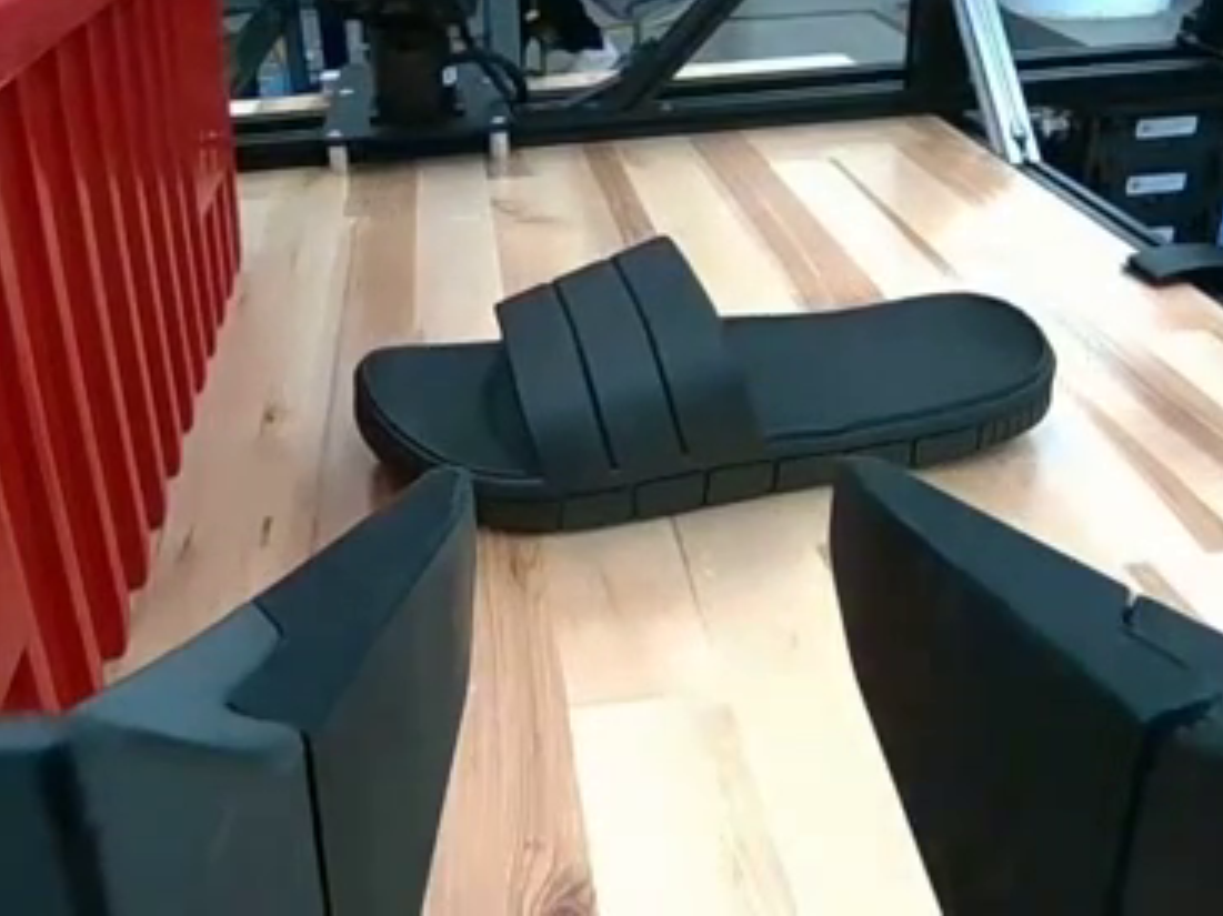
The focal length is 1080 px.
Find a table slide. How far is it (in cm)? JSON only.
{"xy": [708, 384], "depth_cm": 36.4}
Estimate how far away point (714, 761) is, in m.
0.28
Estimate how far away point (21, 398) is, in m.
0.22
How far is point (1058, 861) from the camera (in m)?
0.07
